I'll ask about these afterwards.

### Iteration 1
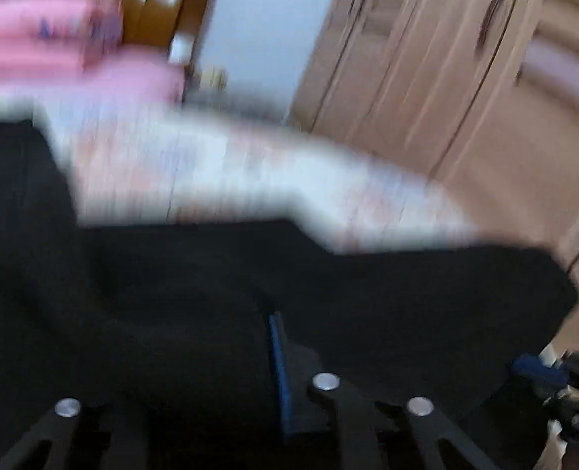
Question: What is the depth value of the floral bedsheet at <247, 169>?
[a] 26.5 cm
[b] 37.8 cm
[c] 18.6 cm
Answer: b

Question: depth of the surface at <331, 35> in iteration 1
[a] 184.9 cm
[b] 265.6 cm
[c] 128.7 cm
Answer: c

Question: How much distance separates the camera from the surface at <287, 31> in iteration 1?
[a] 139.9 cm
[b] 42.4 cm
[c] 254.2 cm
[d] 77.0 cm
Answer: a


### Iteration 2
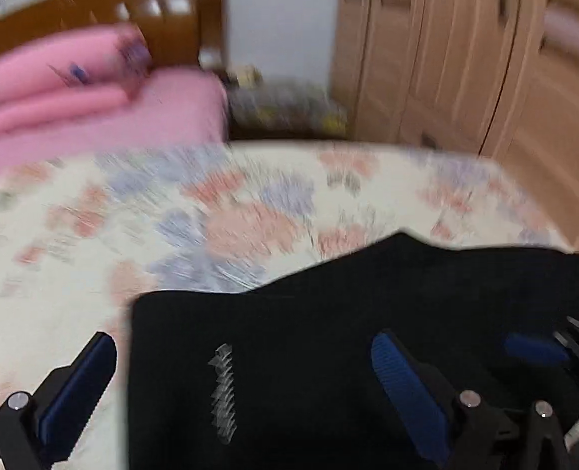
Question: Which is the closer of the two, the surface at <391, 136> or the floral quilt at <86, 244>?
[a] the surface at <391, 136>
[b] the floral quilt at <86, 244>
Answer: b

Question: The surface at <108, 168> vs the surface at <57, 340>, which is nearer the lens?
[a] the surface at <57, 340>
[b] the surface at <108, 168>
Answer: a

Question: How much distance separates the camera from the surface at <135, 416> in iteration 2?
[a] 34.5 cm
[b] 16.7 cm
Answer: b


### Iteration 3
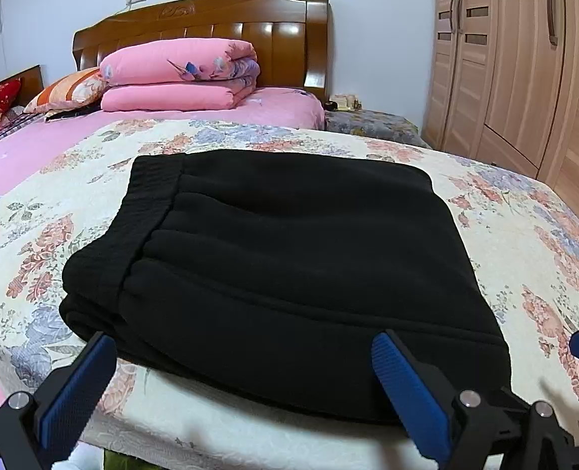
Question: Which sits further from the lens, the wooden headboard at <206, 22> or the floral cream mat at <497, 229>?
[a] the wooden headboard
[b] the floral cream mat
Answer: a

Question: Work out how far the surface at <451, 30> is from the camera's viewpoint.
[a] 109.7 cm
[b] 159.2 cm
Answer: a

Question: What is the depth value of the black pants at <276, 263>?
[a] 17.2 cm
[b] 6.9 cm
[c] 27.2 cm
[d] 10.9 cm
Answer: a

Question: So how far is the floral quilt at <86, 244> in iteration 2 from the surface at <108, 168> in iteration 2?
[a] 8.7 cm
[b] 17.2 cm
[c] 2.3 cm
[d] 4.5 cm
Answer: b

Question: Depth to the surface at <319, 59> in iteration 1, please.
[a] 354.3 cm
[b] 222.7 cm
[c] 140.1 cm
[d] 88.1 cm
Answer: c

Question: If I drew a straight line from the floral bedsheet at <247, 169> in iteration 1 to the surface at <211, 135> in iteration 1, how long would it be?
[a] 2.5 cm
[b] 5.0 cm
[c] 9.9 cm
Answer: c

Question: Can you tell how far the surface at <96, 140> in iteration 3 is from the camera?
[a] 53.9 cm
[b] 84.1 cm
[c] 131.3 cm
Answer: a

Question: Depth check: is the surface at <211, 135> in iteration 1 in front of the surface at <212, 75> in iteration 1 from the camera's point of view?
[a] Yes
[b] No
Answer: a

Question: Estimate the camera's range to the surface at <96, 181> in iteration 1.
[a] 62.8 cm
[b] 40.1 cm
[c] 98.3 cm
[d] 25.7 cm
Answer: d

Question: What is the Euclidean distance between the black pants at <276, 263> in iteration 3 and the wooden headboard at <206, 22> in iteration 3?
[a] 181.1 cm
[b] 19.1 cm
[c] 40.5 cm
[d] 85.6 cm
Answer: a

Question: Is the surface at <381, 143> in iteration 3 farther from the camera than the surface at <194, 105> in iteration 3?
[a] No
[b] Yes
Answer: a

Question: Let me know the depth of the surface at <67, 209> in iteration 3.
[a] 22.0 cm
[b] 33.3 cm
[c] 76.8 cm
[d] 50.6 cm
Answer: b

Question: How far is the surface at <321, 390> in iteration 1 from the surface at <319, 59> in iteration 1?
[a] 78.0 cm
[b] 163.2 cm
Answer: b

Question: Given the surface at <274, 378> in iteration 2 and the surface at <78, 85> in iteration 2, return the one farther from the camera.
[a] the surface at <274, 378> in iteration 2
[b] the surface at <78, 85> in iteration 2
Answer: b

